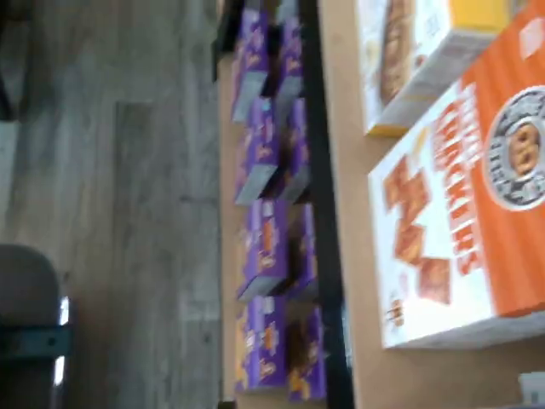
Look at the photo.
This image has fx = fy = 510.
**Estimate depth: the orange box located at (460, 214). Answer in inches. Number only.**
11.3

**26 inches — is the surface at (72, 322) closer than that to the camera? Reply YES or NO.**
NO.

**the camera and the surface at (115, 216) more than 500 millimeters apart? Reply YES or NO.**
YES.

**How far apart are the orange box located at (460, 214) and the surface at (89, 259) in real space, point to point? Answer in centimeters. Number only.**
91.3

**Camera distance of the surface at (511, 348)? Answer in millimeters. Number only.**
396

